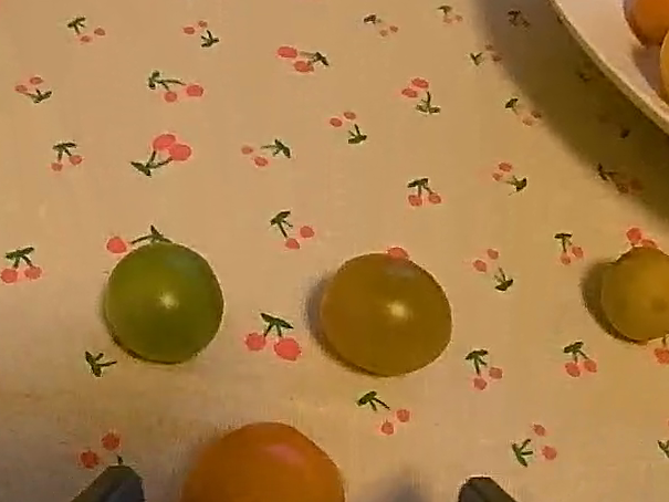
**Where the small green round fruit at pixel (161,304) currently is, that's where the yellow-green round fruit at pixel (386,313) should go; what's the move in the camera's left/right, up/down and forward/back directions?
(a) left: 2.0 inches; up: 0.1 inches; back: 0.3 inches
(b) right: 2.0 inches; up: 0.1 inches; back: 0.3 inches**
a

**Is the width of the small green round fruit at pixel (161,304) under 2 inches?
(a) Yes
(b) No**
a

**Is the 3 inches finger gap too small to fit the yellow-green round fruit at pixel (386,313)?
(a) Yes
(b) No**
b

